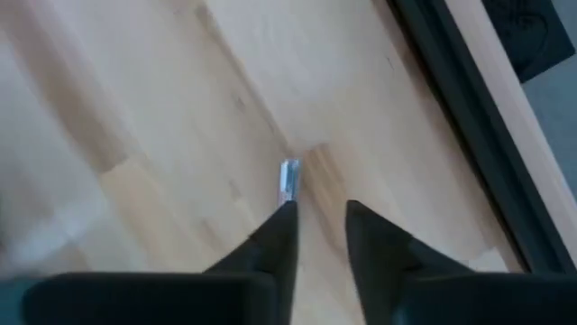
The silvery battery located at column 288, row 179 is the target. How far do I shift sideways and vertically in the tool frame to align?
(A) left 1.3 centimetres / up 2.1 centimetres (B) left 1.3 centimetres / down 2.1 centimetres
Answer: (B)
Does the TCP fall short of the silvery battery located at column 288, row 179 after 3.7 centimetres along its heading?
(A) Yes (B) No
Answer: (A)
